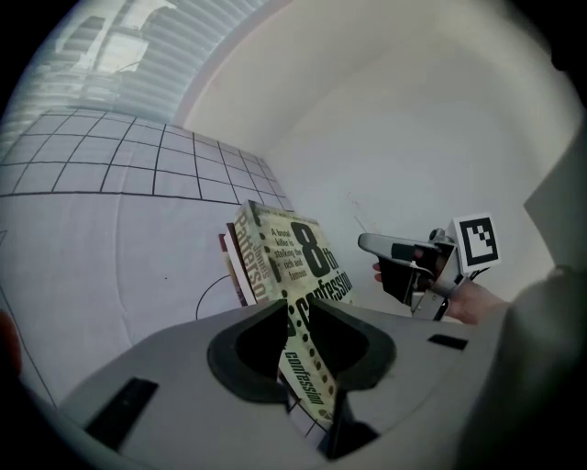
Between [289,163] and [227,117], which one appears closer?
[227,117]

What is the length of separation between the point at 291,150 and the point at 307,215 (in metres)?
0.213

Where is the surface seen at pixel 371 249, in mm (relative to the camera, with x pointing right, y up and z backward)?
(101, -21, -168)

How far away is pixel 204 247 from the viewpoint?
14.8 cm

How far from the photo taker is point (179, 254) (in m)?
0.121

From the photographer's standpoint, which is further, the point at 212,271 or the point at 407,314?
the point at 407,314

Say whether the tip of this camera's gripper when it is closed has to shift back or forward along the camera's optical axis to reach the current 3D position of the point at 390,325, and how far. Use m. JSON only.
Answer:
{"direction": "back", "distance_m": 0.057}

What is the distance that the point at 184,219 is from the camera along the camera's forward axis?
14.4cm

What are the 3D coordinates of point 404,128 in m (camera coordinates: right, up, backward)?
(0.262, 0.251, -0.229)

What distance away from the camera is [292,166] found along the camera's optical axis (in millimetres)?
391

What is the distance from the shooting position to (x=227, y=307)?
12.8 centimetres

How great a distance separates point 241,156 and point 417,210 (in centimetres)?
45.4

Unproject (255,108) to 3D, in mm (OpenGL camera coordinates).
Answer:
(-100, 317, -274)

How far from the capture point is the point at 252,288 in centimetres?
13.1

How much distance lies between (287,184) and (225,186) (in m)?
0.209

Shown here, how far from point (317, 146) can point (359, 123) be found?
127 mm

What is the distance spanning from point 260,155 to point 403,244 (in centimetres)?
46.3

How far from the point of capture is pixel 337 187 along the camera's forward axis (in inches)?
12.90

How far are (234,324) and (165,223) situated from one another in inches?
5.65

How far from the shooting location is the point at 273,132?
1.207 ft

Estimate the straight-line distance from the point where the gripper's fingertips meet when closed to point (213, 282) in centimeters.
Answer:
10.0

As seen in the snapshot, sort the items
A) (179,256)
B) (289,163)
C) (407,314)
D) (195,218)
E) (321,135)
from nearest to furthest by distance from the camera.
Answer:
1. (179,256)
2. (195,218)
3. (407,314)
4. (321,135)
5. (289,163)

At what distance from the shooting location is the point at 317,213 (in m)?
0.357

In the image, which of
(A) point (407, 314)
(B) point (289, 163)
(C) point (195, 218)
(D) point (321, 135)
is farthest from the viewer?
(B) point (289, 163)

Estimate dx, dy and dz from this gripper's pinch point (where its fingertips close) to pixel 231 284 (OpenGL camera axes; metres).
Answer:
(-0.082, -0.006, -0.038)

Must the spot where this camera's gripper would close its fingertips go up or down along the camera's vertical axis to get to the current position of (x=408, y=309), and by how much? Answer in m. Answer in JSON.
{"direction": "down", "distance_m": 0.122}
